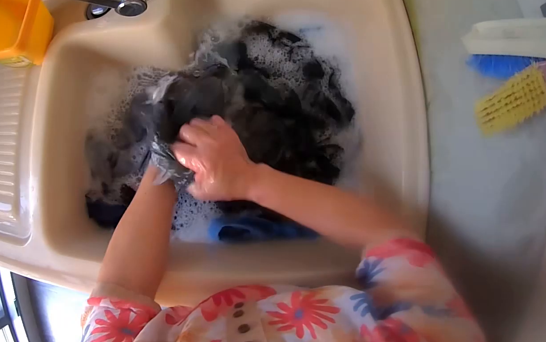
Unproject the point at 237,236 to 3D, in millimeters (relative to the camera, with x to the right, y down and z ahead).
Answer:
(-57, 113, 455)

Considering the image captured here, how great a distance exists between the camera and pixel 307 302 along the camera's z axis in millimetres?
259

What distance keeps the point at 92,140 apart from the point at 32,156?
126mm

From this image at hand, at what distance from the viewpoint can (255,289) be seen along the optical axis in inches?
12.90

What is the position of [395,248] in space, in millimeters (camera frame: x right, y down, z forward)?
(143, 90, 283)

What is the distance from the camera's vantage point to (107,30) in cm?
32.5

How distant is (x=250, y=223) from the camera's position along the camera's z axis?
458 mm

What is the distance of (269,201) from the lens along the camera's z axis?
0.344 metres

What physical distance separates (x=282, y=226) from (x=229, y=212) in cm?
9.5

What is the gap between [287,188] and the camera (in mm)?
354

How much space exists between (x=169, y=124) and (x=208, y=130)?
5.0 cm

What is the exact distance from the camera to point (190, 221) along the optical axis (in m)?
0.449

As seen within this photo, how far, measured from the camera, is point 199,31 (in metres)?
0.453

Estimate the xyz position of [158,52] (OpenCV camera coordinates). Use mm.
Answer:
(-194, -205, 411)

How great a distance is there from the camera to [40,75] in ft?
0.970
